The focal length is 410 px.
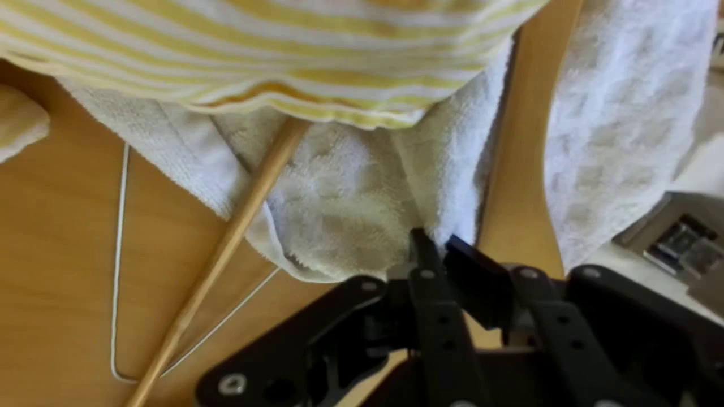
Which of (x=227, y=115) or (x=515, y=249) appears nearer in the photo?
(x=227, y=115)

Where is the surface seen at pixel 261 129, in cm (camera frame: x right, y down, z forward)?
(-3.9, -2.9, 15.8)

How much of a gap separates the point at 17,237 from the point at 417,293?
0.643 feet

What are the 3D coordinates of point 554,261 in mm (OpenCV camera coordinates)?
(84, 24, 183)

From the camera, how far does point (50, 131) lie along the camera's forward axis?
0.175m

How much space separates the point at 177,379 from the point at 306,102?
188mm

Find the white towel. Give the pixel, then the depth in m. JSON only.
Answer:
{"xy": [350, 192], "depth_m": 0.163}

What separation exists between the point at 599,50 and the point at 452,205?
0.260 feet

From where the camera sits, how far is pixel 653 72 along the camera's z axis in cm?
15.6

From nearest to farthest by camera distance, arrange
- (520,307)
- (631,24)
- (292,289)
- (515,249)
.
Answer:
(520,307) < (631,24) < (515,249) < (292,289)

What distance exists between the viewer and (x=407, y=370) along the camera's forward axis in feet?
0.297

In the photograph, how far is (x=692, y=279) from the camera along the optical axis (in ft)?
0.620

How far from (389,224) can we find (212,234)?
3.57 inches

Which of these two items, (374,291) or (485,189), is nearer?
(374,291)

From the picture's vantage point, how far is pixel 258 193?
163 mm

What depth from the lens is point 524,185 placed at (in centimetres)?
16.7

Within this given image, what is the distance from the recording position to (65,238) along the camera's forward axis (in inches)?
7.76

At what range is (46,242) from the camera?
0.649ft
